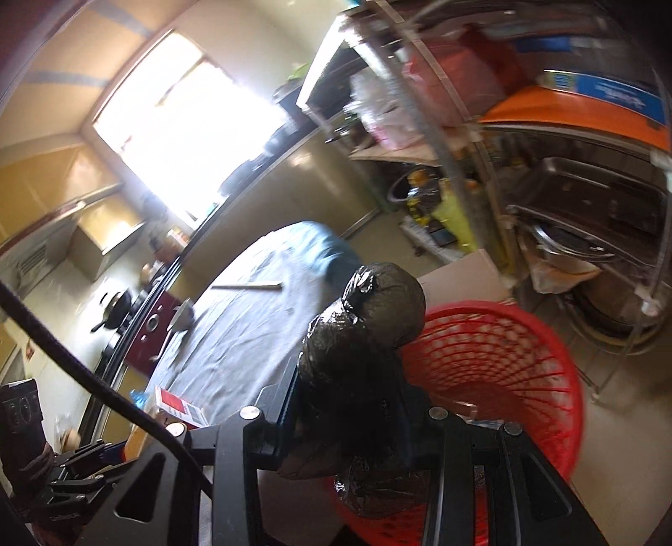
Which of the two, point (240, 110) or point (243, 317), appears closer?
point (243, 317)

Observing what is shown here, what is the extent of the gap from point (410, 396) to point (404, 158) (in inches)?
21.45

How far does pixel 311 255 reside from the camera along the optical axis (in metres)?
0.388

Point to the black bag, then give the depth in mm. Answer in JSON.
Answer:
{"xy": [361, 336], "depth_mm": 83}

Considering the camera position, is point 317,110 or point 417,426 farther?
point 317,110

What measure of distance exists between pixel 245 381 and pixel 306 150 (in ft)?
4.804

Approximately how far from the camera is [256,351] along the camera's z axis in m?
0.332

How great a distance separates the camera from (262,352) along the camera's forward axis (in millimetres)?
318

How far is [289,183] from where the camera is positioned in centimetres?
146.5

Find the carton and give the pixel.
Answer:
(180, 407)

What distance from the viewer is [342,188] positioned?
1.534m

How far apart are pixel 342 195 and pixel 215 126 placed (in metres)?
1.313

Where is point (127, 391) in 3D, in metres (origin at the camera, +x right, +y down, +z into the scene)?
(-0.839, 0.376, 0.706)

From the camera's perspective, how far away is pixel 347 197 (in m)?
1.572

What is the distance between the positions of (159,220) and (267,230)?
118.9cm

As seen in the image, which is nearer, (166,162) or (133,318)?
(133,318)

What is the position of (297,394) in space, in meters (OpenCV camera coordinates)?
(-0.016, 0.038, 0.095)

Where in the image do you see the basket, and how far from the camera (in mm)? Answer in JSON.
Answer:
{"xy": [504, 369], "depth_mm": 244}

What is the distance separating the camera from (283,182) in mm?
1455

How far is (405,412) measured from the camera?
0.078m
